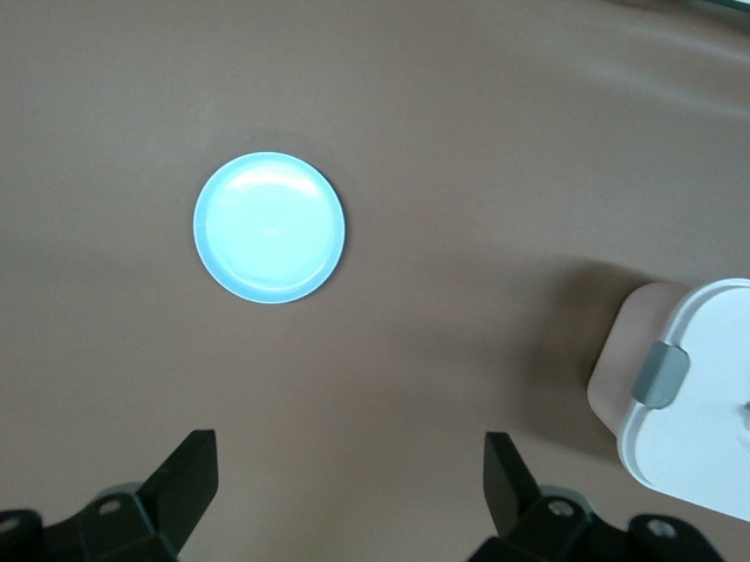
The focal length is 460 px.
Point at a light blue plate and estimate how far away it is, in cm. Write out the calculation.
Pixel: (270, 228)
Edge pixels: (193, 227), (343, 227)
Apparent span = 343 − 193 = 150 px
Physical span ≈ 18.5 cm
Distance = focal length × physical span ÷ apparent span = 460 × 18.5 ÷ 150 = 56.7 cm
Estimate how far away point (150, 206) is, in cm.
57.1
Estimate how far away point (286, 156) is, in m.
0.547
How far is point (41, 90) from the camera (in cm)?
54.7
